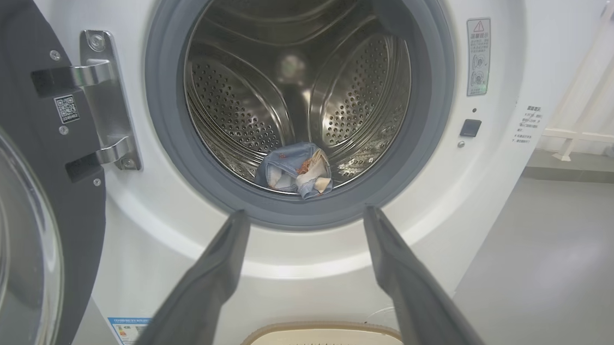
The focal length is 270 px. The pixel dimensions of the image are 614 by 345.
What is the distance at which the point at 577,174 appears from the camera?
112.6 centimetres

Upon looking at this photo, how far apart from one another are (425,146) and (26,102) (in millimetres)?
367

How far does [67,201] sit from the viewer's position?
21.8cm

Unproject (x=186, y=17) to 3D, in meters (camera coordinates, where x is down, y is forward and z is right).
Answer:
(-0.137, 0.232, -0.107)

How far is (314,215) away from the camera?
36.4cm

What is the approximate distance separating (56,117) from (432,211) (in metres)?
0.415

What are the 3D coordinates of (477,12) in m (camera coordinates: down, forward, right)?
(-0.158, 0.249, 0.168)

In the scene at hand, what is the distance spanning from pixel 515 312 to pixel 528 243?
30.6 cm

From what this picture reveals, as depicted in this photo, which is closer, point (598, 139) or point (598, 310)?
point (598, 310)

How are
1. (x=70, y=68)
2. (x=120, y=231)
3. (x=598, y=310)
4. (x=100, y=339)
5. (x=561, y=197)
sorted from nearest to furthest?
(x=70, y=68) < (x=120, y=231) < (x=100, y=339) < (x=598, y=310) < (x=561, y=197)

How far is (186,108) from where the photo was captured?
12.32 inches

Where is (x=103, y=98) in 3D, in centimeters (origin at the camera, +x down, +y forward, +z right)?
(-6.9, 24.6, -19.0)

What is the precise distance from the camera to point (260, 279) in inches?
15.61

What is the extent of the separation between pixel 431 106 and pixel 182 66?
0.875 feet

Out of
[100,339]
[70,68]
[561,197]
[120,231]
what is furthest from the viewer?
[561,197]

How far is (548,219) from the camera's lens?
0.909m

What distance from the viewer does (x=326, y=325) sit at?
0.430 m

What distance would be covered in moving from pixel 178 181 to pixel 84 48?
155 mm

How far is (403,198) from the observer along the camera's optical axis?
0.362 meters

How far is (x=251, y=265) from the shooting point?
38.8 centimetres

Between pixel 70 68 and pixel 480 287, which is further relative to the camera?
pixel 480 287

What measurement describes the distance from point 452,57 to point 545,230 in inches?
36.81
